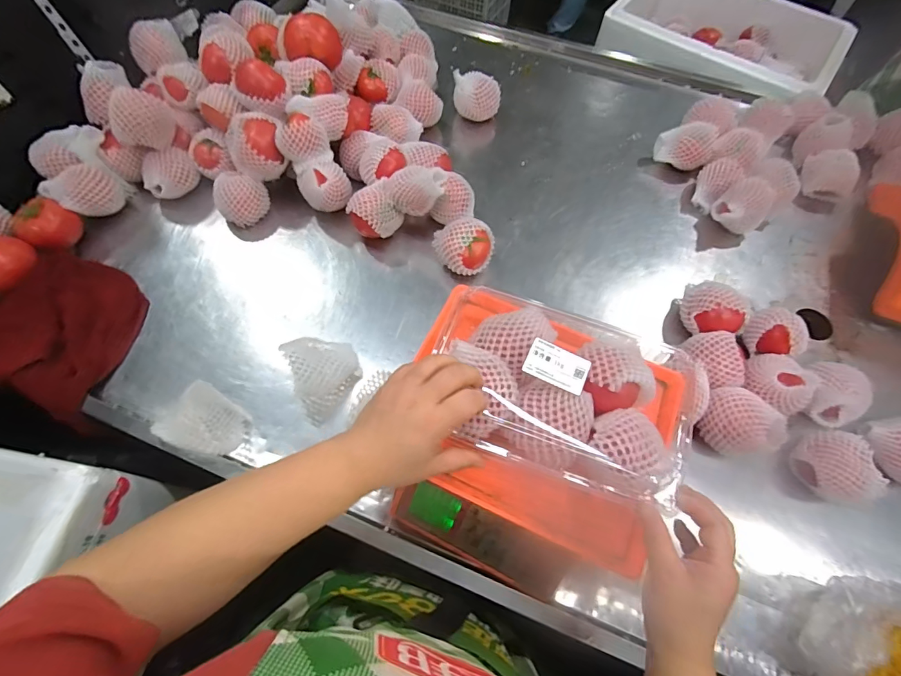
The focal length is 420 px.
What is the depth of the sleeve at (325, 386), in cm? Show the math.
Opposite edges: (298, 338), (328, 421)
Actual size ≈ 12.2 cm
Size in pixels = √((328 - 298)² + (421 - 338)²) = 88 px
Distance from the camera = focal length × actual size / size in pixels = 420 × 12.2 / 88 = 58.2 cm
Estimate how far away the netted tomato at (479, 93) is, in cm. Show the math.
Opposite edges: (477, 71), (477, 122)
Actual size ≈ 10.3 cm
Size in pixels = 122 - 71 = 51 px
Distance from the camera = focal length × actual size / size in pixels = 420 × 10.3 / 51 = 84.8 cm
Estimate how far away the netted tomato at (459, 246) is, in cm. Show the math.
Opposite edges: (432, 244), (494, 244)
Actual size ≈ 10.0 cm
Size in pixels = 494 - 432 = 62 px
Distance from the camera = focal length × actual size / size in pixels = 420 × 10.0 / 62 = 67.7 cm
